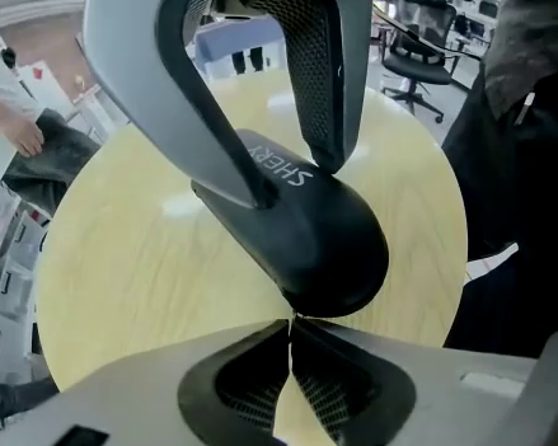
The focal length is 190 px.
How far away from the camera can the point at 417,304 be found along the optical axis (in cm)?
10.6

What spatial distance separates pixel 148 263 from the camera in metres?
0.16

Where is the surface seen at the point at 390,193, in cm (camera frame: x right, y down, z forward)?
(9.8, -2.6, 15.2)

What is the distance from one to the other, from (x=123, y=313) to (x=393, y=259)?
224mm

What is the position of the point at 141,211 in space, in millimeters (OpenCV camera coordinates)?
(-153, -13, 192)

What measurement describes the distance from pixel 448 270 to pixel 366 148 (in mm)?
141

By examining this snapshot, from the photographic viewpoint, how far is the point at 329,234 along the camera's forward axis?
3.45 inches

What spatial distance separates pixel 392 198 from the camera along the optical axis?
15.0 centimetres

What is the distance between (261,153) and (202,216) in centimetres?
9.1

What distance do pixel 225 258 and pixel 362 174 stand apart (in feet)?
0.47

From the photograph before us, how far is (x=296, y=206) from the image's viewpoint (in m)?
0.09

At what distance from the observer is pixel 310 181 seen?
0.10 m

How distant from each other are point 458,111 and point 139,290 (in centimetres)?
250.7

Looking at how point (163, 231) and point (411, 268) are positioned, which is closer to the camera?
point (411, 268)

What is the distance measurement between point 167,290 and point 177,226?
0.06 meters

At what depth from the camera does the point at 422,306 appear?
104 millimetres

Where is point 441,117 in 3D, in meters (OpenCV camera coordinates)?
(1.373, -0.913, 1.203)

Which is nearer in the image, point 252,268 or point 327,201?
point 327,201

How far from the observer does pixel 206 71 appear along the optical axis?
1413 mm

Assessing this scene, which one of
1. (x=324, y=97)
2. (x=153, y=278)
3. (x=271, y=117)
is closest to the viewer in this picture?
(x=324, y=97)

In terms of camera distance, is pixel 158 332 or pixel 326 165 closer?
pixel 326 165

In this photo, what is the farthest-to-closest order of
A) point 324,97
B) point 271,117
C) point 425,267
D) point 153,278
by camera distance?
point 271,117 → point 153,278 → point 425,267 → point 324,97

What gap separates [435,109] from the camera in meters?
1.21
